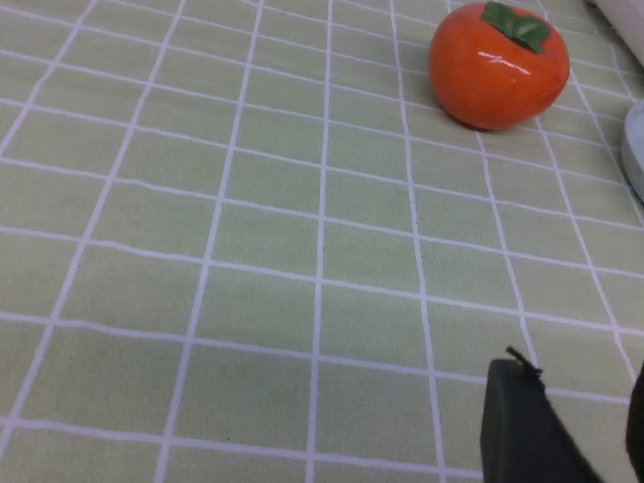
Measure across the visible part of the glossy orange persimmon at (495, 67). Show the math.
Real size ≈ 8.1 cm
Endpoints: (429, 49), (564, 87)
Size in the image = sqrt((564 - 429)^2 + (87 - 49)^2) = 140 px
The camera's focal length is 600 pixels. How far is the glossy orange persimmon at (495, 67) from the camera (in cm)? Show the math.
Distance = focal length * real size / size in the image = 600 * 8.1 / 140 = 34.7 cm
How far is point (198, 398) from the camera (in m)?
0.202
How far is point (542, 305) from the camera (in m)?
0.278
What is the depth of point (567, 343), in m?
0.265
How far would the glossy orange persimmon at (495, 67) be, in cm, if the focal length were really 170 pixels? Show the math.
Distance = focal length * real size / size in the image = 170 * 8.1 / 140 = 9.8 cm
